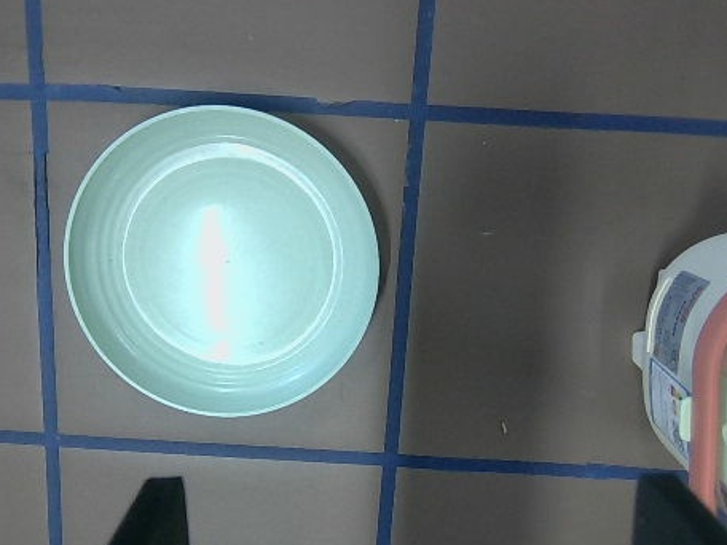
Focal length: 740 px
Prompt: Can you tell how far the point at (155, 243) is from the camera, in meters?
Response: About 0.487 m.

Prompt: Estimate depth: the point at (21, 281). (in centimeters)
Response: About 49.4 cm.

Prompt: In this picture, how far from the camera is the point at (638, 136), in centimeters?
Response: About 48.3 cm.

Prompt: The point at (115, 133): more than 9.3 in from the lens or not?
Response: Yes.

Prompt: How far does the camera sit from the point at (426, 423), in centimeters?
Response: About 50.5 cm.

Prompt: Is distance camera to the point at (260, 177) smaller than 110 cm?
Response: Yes.

